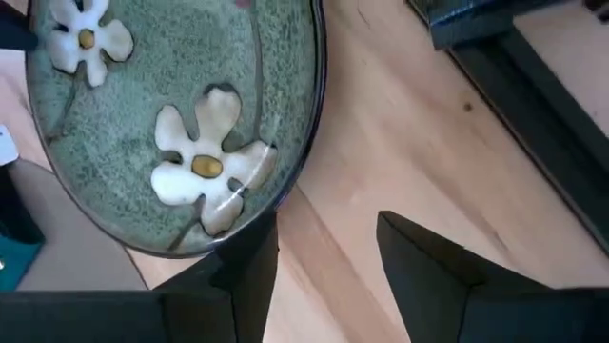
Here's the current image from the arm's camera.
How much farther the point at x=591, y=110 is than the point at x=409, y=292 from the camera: 1 inch.
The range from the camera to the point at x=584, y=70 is 4 inches.
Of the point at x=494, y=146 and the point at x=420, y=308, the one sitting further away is the point at x=494, y=146.
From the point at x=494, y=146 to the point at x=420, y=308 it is 4 inches.
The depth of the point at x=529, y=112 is 5 inches.
